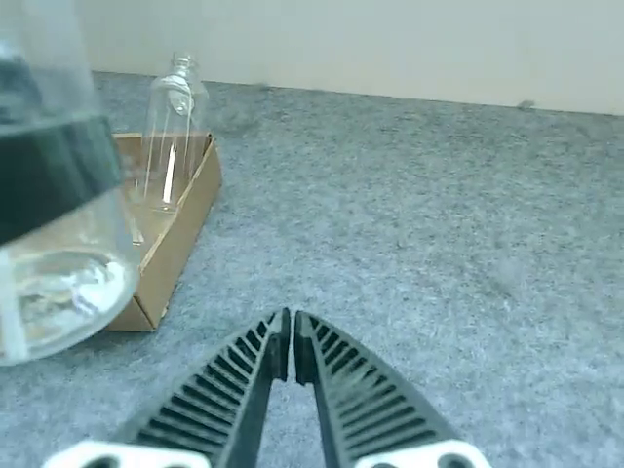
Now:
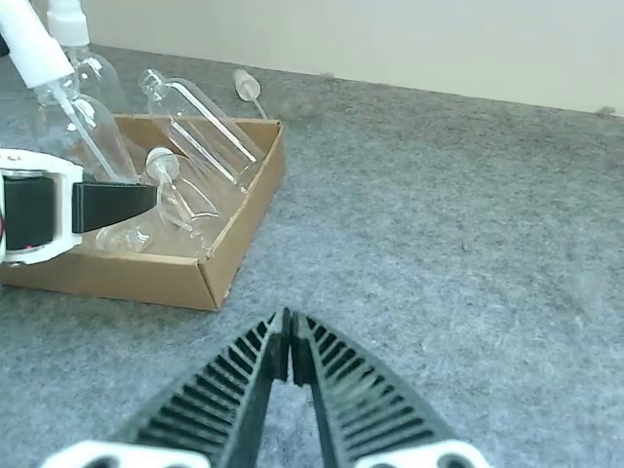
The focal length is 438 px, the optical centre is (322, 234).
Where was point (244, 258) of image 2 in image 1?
[182, 274]
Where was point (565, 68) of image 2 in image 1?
[485, 66]
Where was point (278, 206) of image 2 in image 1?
[216, 218]
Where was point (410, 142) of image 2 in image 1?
[345, 146]
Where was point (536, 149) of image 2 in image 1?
[464, 145]
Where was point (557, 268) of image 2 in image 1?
[485, 257]
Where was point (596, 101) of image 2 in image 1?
[516, 96]
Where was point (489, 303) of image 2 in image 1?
[424, 296]
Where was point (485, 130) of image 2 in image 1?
[415, 129]
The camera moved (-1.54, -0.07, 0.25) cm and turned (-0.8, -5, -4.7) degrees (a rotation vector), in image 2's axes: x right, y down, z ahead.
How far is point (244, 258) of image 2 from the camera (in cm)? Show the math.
Same point in image 1: (182, 274)
Lens distortion: small
With the camera's turn undone = (182, 274) rotated by (0.8, 5, 4.7) degrees = (221, 257)
Shift in x = 221 - 244 = -23 px
Pixels from centre = 221 - 322 = -101 px
Depth = (focal length · move right - pixels from centre · move ahead) / shift = (438 · (-1.54) - (-101) · 0.25) / (-23) = (-674.52 - (-25.25)) / (-23) = -649.27 / (-23) = 28.2 cm
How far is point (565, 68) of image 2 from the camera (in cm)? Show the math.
Same point in image 1: (485, 66)
Lens distortion: small
With the camera's turn undone = (485, 66) rotated by (0.8, 5, 4.7) degrees = (545, 68)
Shift in x = 545 - 565 = -20 px
Pixels from centre = 545 - 322 = 223 px
Depth = (focal length · move right - pixels from centre · move ahead) / shift = (438 · (-1.54) - 223 · 0.25) / (-20) = (-674.52 - 55.75) / (-20) = -730.27 / (-20) = 36.5 cm
